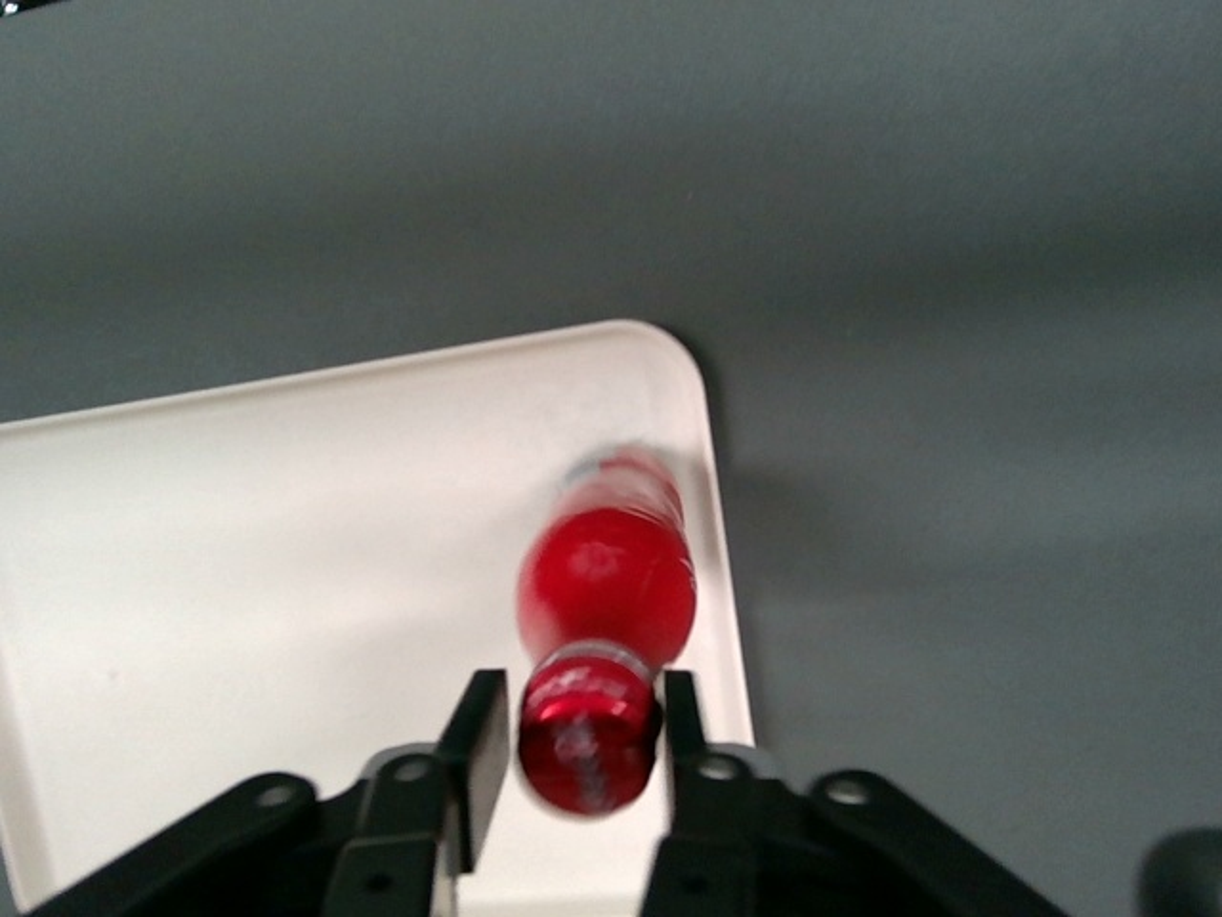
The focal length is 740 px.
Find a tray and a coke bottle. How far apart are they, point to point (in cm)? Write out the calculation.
Tray: at (287, 574), depth ≈ 34.0 cm
Coke bottle: at (608, 581), depth ≈ 18.4 cm
Gap across the image ≈ 15.3 cm
Depth gap = 34.0 − 18.4 = 15.6 cm
Distance = √(gap across the image² + depth gap²) = √(15.3² + 15.6²) = 21.9 cm
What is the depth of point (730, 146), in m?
0.299
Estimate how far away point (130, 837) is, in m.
0.365
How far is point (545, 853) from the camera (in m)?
0.342
